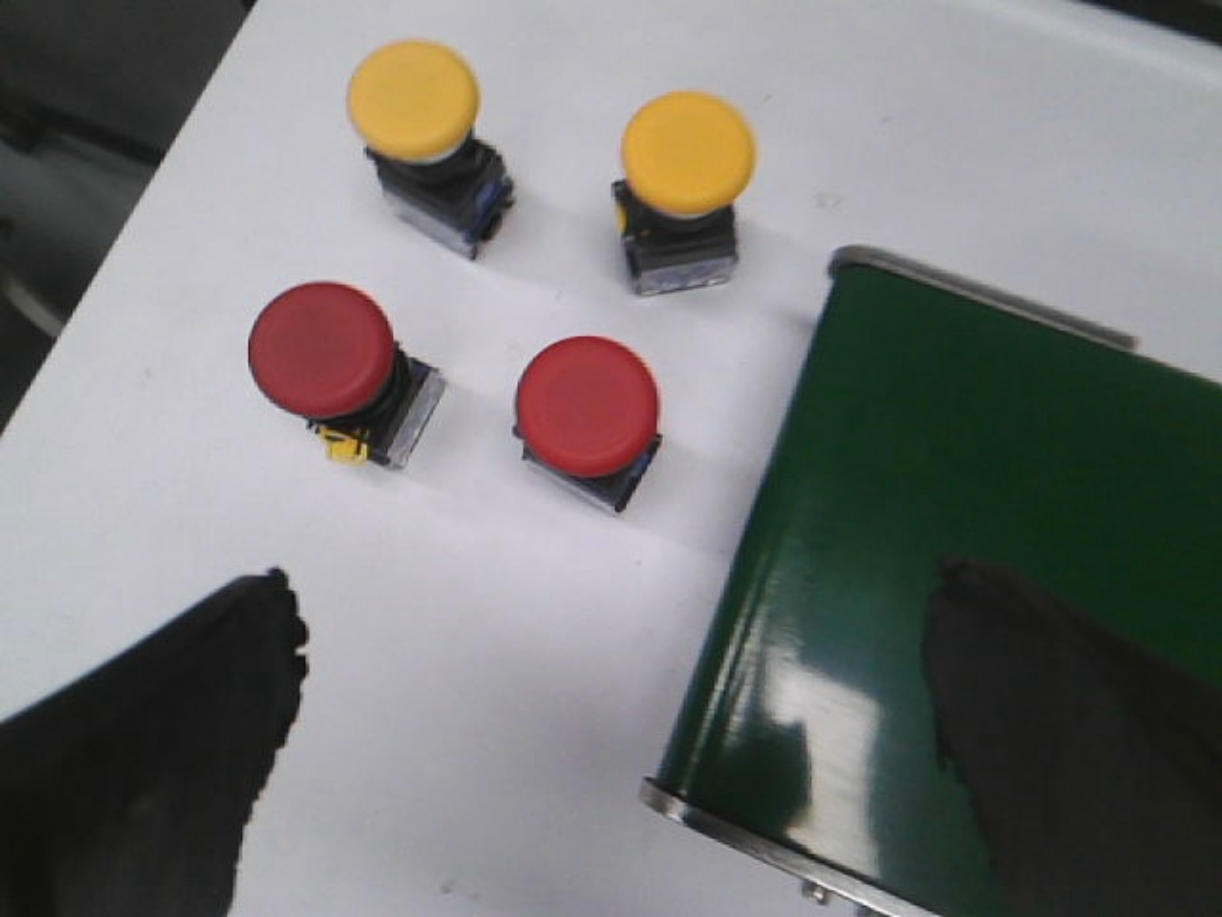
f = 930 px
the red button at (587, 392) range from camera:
25 cm
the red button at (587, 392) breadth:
4 cm
